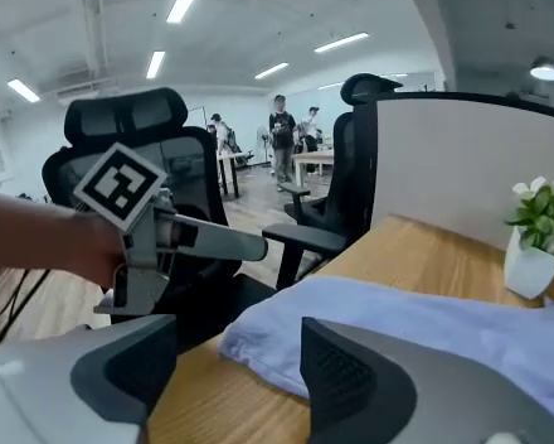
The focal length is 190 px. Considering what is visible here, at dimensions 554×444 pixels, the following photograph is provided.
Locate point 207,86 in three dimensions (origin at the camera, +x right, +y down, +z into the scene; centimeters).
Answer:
(-181.5, -387.7, 447.6)

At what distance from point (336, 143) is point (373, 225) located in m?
0.495

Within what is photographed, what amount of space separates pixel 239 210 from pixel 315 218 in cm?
177.3

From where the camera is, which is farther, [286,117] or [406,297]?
[286,117]

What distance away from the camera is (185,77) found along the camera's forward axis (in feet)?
13.396

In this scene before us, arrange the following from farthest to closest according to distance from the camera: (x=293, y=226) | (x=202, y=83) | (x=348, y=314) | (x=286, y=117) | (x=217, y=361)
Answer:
(x=202, y=83), (x=286, y=117), (x=293, y=226), (x=348, y=314), (x=217, y=361)

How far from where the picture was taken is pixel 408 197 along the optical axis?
0.368m

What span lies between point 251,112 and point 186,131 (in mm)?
5824

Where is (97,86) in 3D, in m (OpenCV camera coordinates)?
(-3.871, -3.196, 2.557)

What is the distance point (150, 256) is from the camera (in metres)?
0.132

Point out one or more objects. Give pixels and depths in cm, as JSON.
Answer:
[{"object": "cuff", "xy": [262, 346], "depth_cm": 14.5}]

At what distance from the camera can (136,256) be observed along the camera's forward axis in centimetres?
12.7

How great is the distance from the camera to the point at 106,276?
0.411 feet

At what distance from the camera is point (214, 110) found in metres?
4.827

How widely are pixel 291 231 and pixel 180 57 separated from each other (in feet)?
18.081

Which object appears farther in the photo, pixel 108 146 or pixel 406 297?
pixel 108 146

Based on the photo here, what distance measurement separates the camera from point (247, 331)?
0.522 ft

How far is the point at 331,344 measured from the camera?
67 millimetres
